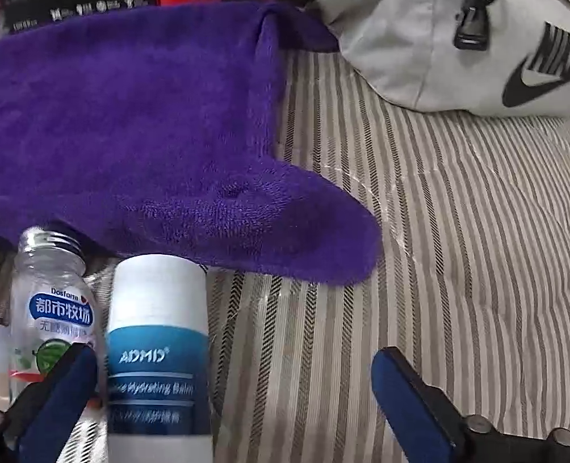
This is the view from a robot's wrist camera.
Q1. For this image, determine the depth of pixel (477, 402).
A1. 12.3 cm

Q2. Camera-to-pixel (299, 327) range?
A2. 13.6 cm

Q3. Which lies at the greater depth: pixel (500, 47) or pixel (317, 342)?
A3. pixel (500, 47)

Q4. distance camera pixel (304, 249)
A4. 13.5 cm

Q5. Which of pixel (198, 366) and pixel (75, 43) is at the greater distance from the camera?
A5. pixel (75, 43)

